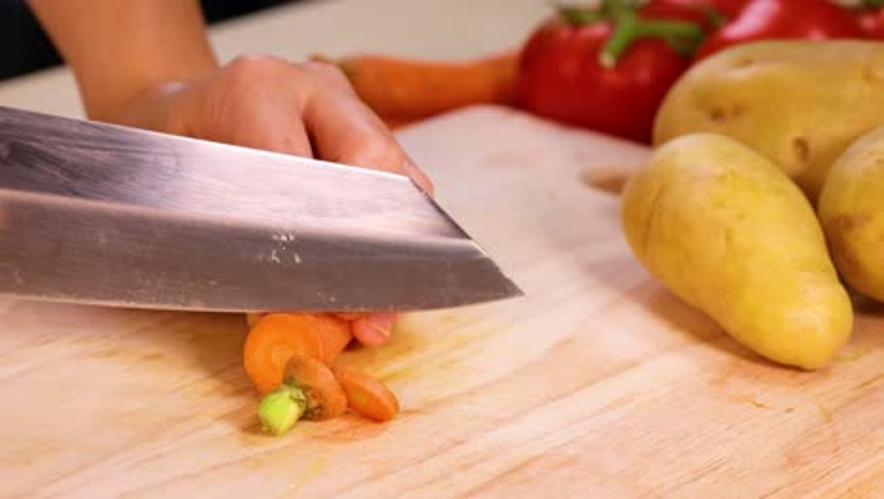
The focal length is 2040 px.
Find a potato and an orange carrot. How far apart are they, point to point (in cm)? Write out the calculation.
Potato: at (739, 248), depth ≈ 81.0 cm
Orange carrot: at (429, 84), depth ≈ 114.0 cm
Gap across the image ≈ 15.5 cm
Depth gap = 114.0 - 81.0 = 33.0 cm
Straight-line distance = sqrt(gap across the image^2 + depth gap^2) = sqrt(15.5^2 + 33.0^2) = 36.5 cm
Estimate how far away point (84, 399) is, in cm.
78.7
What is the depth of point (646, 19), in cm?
111.9
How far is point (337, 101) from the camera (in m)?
0.843
